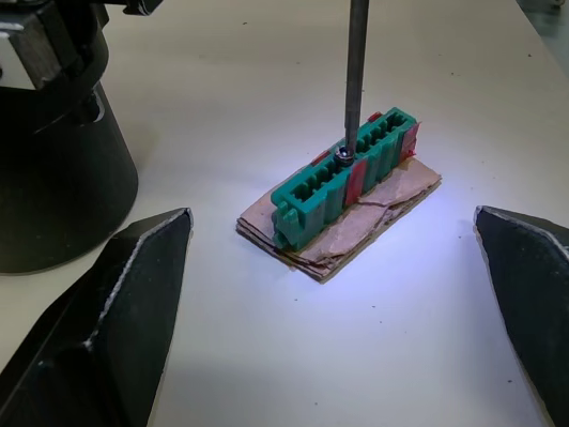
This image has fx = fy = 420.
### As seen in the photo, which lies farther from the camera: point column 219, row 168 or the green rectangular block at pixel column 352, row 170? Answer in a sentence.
I'd go with point column 219, row 168.

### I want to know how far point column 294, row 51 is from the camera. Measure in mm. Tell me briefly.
Maybe 160 millimeters.

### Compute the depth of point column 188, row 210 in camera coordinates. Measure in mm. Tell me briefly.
108 millimeters or so.

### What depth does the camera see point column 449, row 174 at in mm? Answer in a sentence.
Its depth is about 116 millimeters.

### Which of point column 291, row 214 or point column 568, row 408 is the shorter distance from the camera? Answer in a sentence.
The closer one is point column 568, row 408.

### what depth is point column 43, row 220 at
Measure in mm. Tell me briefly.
Around 94 millimeters.

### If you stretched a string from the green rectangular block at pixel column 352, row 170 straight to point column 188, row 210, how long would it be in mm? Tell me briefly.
Straight line: 42 millimeters.

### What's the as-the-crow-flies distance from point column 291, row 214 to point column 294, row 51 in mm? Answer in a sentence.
That's roughly 91 millimeters.

